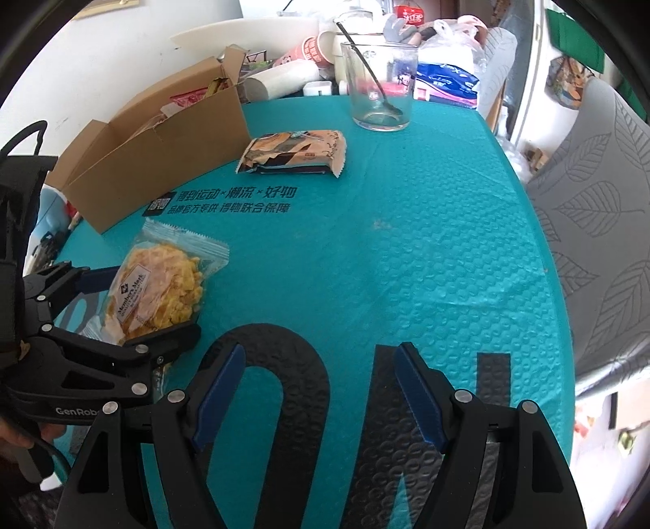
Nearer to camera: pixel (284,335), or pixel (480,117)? Pixel (284,335) is closer to the camera.
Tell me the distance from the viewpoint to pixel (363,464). Depth: 9.8 centimetres.
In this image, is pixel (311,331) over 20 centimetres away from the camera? no
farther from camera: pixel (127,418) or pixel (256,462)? That would be pixel (256,462).
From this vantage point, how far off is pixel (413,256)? I'd say 15.7 centimetres.
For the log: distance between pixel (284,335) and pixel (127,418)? They're about 9.6 centimetres apart.
